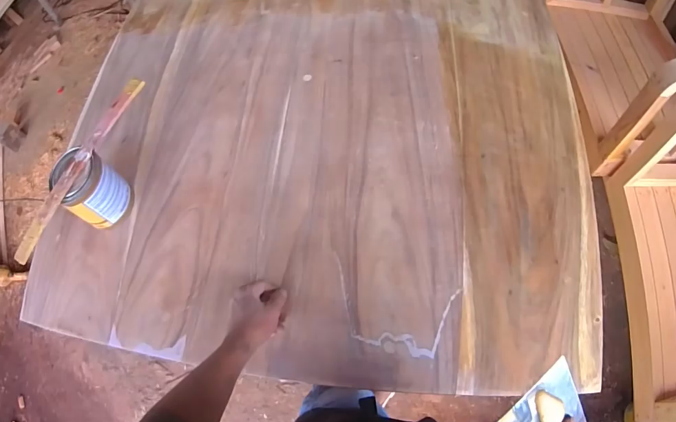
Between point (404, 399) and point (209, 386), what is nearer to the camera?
point (209, 386)

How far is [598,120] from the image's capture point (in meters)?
1.148

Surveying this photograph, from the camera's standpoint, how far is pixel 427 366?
22.07 inches

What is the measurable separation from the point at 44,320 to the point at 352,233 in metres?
0.568

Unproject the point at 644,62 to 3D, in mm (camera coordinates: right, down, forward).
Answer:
(1146, -553, 1200)

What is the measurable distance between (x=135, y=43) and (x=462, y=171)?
2.499ft

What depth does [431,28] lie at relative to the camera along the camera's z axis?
2.582 ft

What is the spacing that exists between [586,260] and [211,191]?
62.6 cm

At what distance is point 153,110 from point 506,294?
715 mm

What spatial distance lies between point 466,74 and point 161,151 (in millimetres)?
579

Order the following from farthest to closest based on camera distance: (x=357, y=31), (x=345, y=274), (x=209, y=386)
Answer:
1. (x=357, y=31)
2. (x=345, y=274)
3. (x=209, y=386)

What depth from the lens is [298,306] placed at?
23.73 inches

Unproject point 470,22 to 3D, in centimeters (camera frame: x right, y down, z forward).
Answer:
(27.8, -38.7, 78.7)

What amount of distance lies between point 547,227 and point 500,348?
20.8 cm

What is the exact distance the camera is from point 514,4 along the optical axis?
80.5 centimetres

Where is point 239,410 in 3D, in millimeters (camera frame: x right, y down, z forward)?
(-308, 637, 1224)

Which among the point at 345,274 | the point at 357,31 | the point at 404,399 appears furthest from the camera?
the point at 404,399

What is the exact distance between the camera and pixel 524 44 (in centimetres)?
76.5

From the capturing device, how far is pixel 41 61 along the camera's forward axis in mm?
2055

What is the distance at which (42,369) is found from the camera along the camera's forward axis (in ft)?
4.271

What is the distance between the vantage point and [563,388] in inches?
14.09
